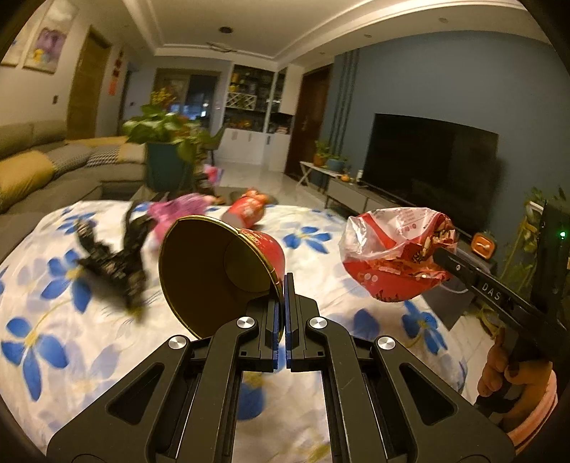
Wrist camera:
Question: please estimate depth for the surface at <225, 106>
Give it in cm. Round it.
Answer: roughly 427 centimeters

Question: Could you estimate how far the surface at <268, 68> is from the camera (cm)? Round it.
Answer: roughly 406 centimeters

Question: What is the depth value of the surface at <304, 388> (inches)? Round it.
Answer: roughly 6 inches

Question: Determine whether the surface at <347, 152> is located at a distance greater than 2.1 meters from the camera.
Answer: yep

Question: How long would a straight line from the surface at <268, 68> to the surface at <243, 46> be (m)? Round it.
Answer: roughly 0.95 meters

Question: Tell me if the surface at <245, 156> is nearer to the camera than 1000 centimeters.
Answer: yep

